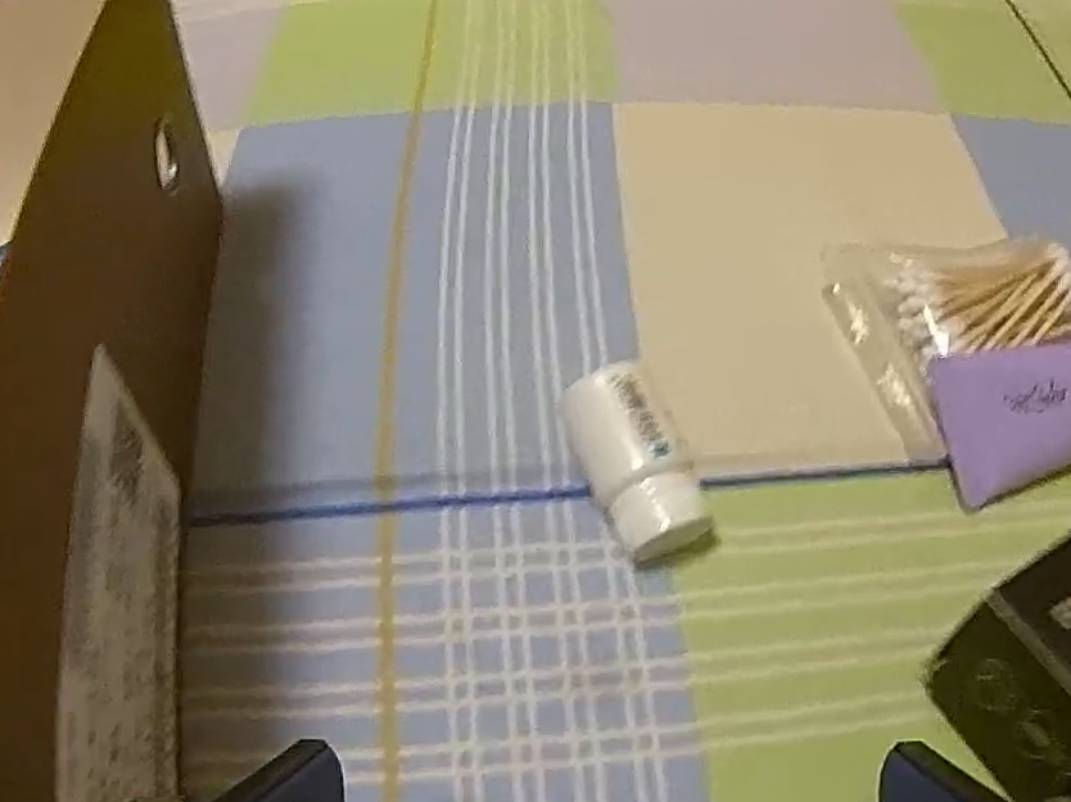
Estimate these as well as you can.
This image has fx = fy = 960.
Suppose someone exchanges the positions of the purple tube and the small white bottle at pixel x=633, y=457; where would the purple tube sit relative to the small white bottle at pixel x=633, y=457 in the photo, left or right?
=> left
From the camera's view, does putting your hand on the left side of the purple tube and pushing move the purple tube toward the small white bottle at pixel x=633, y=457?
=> no
